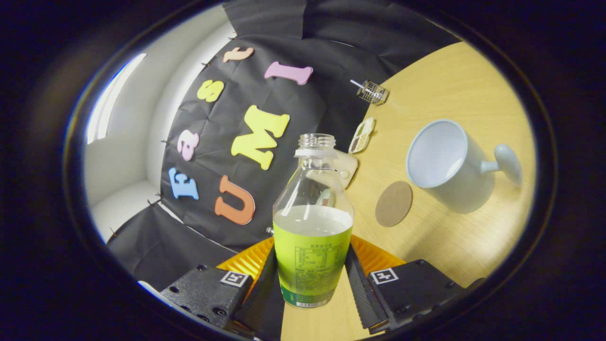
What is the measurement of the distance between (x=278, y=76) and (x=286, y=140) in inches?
17.93

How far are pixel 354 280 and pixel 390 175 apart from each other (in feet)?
1.028

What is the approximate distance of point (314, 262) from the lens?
8.9 centimetres

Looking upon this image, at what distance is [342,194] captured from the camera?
0.343ft

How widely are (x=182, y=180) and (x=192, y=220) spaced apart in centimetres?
38.4

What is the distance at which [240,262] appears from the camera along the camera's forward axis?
0.274 ft

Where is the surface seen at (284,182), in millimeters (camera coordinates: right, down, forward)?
(-127, 54, 829)

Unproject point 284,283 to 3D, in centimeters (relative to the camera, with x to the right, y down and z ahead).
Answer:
(-2.0, 11.4, 10.0)

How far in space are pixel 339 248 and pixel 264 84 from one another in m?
0.944

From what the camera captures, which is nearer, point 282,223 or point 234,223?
point 282,223

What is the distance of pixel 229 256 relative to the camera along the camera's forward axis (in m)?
0.807

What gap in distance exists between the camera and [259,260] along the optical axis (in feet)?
0.297

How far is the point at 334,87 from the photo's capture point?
0.683 meters

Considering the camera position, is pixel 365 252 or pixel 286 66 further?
pixel 286 66

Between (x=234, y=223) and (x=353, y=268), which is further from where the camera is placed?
(x=234, y=223)

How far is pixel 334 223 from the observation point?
3.69 inches

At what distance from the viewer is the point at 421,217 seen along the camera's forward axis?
17.5cm

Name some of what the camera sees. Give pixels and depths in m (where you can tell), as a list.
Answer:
- uncapped bottle (312, 236): 0.089 m
- cup (445, 163)
- coaster (394, 203): 0.262 m
